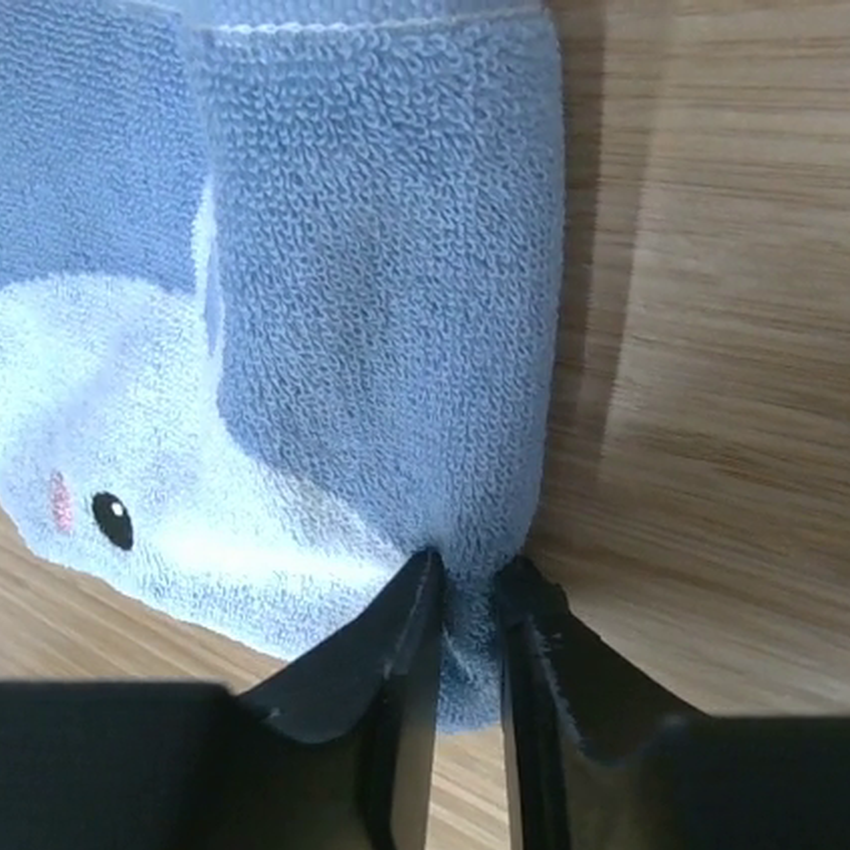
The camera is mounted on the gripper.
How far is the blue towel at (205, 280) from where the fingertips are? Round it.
roughly 0.08 m
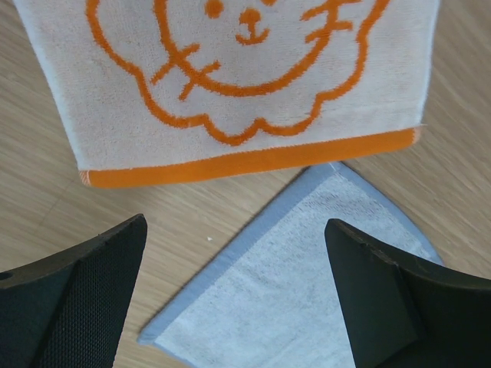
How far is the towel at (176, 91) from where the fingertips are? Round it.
roughly 0.09 m
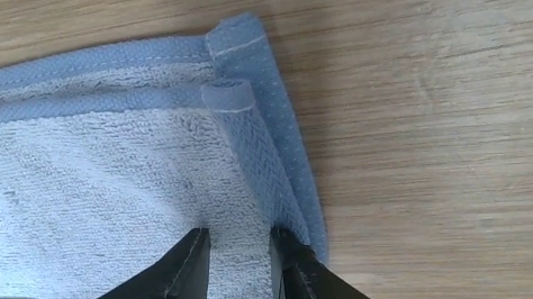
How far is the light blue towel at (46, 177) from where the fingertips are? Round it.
roughly 0.07 m
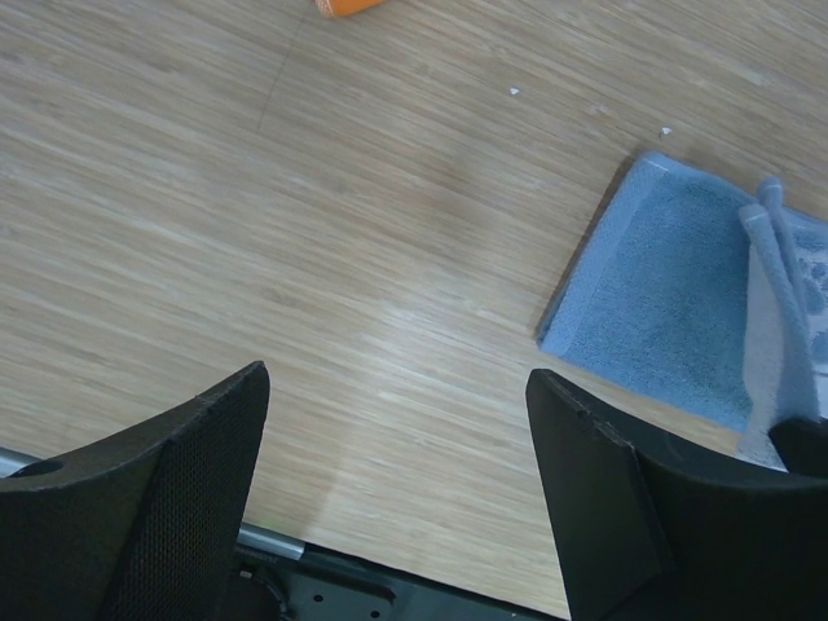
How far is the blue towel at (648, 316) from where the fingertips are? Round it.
roughly 0.19 m
